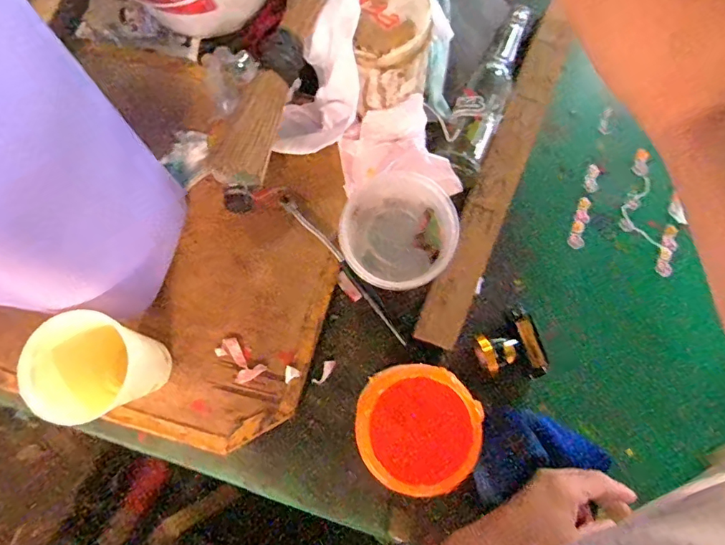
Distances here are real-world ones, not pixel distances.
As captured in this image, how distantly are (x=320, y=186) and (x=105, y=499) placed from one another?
1.388 m

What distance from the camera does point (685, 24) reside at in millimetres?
270

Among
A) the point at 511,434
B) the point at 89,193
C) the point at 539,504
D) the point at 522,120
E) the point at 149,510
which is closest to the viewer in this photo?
the point at 89,193

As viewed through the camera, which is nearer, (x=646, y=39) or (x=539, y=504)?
(x=646, y=39)

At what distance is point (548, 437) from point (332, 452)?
224 millimetres

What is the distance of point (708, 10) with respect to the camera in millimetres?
258

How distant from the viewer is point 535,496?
45.5 cm

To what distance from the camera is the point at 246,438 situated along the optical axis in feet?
1.645

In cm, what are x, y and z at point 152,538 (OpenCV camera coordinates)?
(-60.8, 77.0, 141.2)

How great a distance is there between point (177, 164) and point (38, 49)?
0.272m

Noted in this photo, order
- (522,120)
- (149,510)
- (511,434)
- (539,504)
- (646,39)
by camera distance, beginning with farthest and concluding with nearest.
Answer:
(149,510)
(522,120)
(511,434)
(539,504)
(646,39)

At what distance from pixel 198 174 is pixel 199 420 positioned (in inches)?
10.51

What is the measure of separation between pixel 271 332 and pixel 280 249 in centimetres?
9.2

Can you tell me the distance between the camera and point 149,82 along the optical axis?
0.572 metres

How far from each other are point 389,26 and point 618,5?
0.202 m

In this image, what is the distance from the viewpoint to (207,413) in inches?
19.90

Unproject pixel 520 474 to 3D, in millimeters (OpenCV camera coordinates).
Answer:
(157, 200, 483)

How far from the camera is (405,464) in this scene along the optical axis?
0.358 meters

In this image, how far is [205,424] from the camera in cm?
50.2

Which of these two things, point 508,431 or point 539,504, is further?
point 508,431

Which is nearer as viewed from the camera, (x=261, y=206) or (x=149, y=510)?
(x=261, y=206)

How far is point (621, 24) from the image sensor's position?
29.5cm

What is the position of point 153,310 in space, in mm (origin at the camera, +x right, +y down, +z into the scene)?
(-227, 41, 528)
